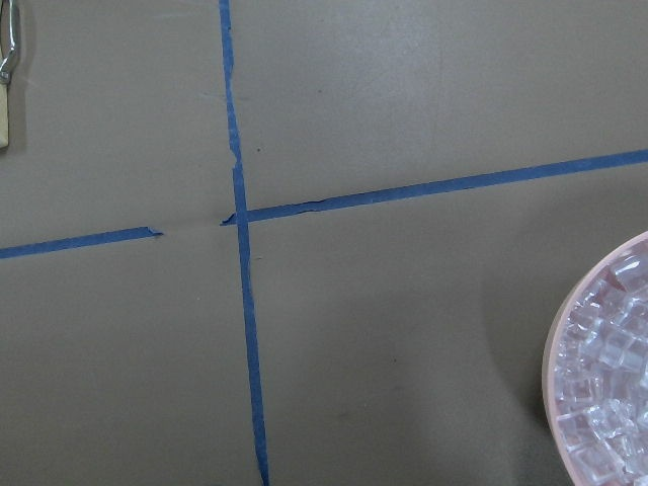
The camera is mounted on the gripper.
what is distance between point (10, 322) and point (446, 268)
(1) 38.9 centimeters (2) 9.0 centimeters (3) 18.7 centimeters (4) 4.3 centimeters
1
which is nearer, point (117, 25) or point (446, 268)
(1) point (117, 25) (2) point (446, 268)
2
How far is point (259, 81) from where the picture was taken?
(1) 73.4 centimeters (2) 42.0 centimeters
2
